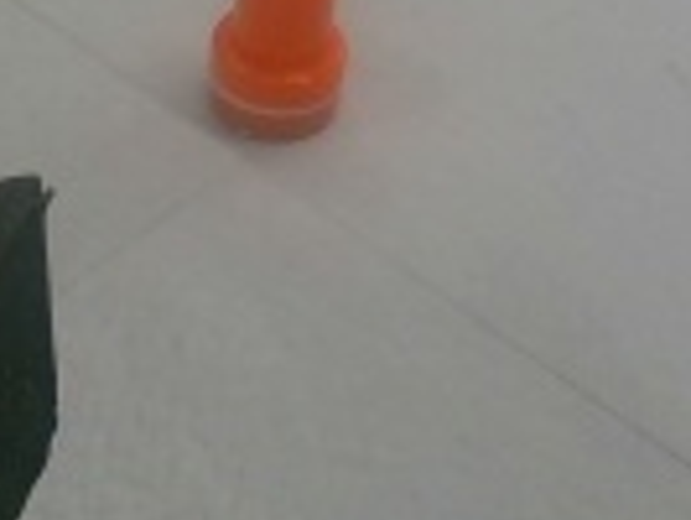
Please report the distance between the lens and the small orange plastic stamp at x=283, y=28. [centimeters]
It's about 19.9 centimeters away.

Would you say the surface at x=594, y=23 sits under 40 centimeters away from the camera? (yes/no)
Yes

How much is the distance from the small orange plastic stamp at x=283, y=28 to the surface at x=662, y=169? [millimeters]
Looks like 79 millimeters.

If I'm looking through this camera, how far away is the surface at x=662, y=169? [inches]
Around 8.7 inches.

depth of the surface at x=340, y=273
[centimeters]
19.4 centimeters, roughly.

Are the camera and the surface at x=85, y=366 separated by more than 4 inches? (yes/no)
Yes

